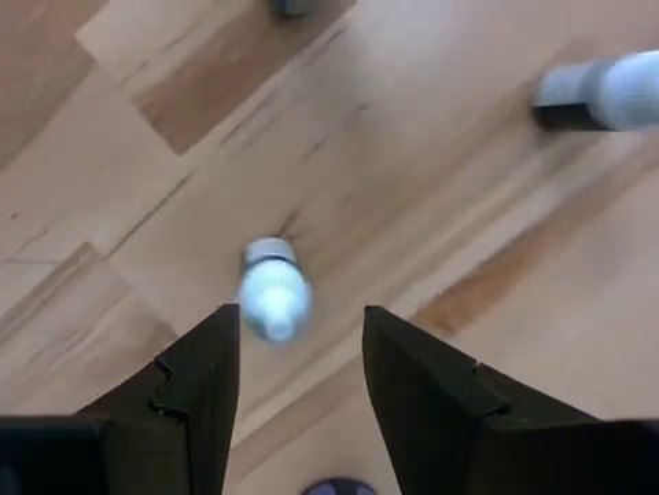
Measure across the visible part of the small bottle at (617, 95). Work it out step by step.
Real size ≈ 1.6 cm
Edge pixels: (617, 58), (617, 129)
Apparent size = 129 - 58 = 71 px
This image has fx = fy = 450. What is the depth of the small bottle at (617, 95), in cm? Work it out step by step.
Depth = focal length × real size / apparent size = 450 × 1.6 / 71 = 10.1 cm
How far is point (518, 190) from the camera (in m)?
0.136
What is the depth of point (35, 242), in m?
0.133
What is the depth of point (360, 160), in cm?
13.2
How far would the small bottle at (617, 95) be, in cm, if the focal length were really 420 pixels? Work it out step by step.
Depth = focal length × real size / apparent size = 420 × 1.6 / 71 = 9.5 cm
